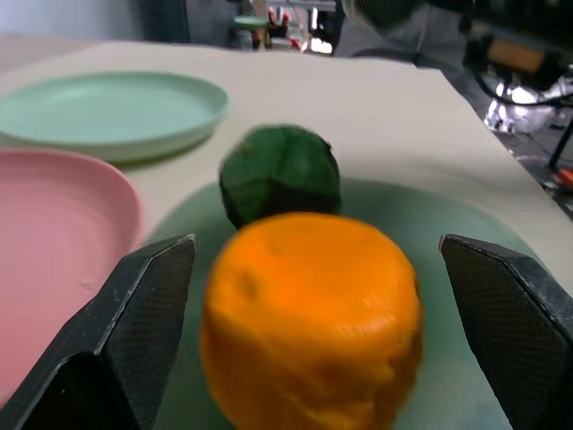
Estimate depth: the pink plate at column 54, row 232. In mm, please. 184 millimeters
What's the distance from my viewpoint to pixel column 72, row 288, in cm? 15.5 centimeters
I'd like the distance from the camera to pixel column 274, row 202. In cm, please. 13.5 centimeters
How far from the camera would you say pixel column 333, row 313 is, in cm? 7.5 centimeters
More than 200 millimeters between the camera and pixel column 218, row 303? No
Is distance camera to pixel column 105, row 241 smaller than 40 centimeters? Yes
